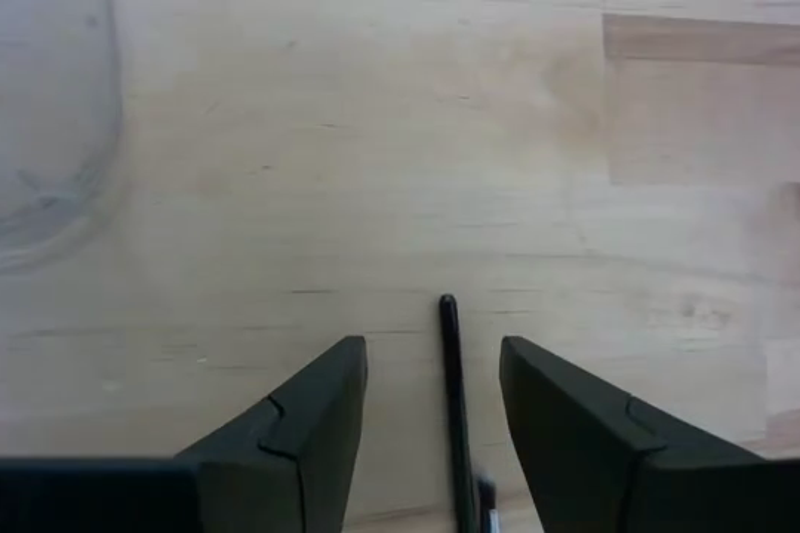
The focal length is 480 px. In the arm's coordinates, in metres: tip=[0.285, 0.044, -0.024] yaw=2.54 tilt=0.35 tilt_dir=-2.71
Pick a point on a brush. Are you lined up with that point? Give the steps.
Brush: pixel (452, 388)
Spot straight below the gripper: (435, 354)
Offset right in the picture ≈ 0.003 m
Offset up in the picture ≈ -0.008 m
Picture right, in the arm's axes = (cos(yaw), sin(yaw)) = (cos(2.54), sin(2.54)) = (-0.824, 0.566)
Picture up, in the arm's axes = (-sin(yaw), cos(yaw)) = (-0.566, -0.824)
Move = offset right × picture right + offset up × picture up = 0.003 × (-0.824, 0.566) + (-0.008) × (-0.566, -0.824) = (0.002, 0.008) m
New position = tip + move = (0.285, 0.044) + (0.002, 0.008) = (0.287, 0.052) m
Distance to move = √(0.002² + 0.008²) = 0.008 m
Lined up (within 0.02 m)? 0.008 < 0.02, so yes
